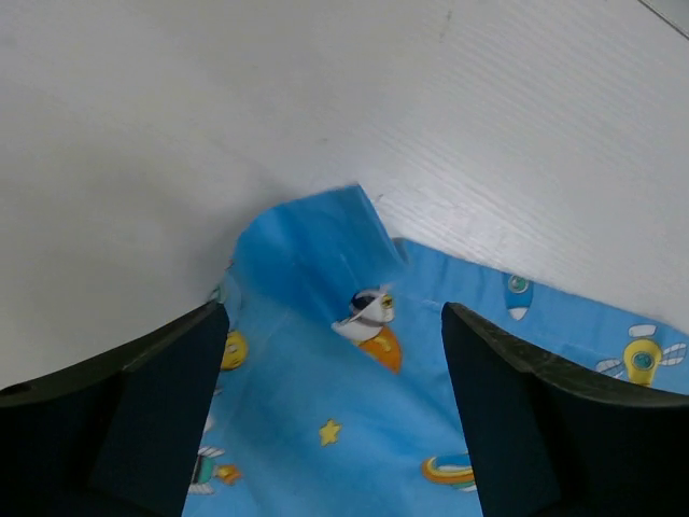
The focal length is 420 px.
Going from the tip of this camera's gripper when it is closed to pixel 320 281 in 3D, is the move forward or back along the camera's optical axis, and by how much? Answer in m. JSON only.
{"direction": "forward", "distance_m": 0.064}

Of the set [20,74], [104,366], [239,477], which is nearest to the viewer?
[104,366]

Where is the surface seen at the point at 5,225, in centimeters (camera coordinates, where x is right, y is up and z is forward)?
(-15.4, 1.8, 18.7)

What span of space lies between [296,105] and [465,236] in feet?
0.361

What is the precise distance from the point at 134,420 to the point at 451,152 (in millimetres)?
187

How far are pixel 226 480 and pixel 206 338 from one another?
0.128 meters

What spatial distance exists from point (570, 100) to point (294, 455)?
0.240 m

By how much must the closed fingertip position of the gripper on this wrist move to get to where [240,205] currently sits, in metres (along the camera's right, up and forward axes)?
(-0.046, 0.045, 0.054)

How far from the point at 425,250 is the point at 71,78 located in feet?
0.601

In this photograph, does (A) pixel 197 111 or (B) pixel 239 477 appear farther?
(B) pixel 239 477

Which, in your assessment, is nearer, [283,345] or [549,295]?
[283,345]

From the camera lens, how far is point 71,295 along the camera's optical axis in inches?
7.73

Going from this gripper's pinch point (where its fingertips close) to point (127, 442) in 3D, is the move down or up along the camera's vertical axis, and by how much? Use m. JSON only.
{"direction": "down", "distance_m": 0.020}

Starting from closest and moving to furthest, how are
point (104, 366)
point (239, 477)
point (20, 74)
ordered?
point (104, 366) → point (20, 74) → point (239, 477)

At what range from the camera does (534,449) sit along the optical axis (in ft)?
0.256

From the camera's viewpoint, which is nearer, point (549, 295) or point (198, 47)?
point (198, 47)

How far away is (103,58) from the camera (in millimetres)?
184

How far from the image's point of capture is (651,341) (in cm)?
25.5

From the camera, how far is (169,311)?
0.205 m

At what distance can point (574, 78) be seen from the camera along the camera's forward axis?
223 mm

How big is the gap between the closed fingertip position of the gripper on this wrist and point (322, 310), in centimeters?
6.6

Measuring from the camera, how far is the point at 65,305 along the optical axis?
19.6 cm

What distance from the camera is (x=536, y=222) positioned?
0.232 meters

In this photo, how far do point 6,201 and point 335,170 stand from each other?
149mm

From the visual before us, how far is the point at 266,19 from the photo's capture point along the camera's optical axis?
193mm

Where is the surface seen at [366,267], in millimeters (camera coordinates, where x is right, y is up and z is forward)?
(10, -1, 216)

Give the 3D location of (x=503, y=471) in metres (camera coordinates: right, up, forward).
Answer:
(0.035, -0.046, 0.094)
